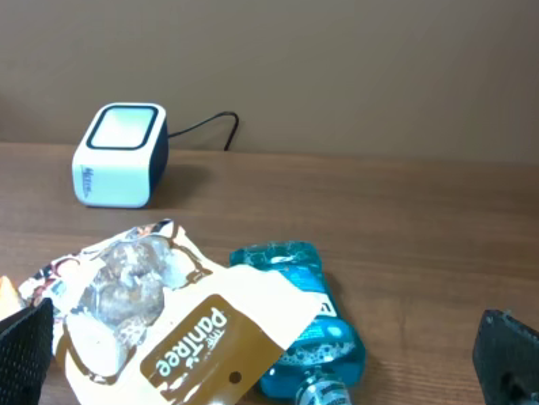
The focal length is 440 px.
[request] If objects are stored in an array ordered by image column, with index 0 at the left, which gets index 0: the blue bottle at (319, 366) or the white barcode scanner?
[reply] The white barcode scanner.
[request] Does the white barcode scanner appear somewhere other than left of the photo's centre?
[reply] No.
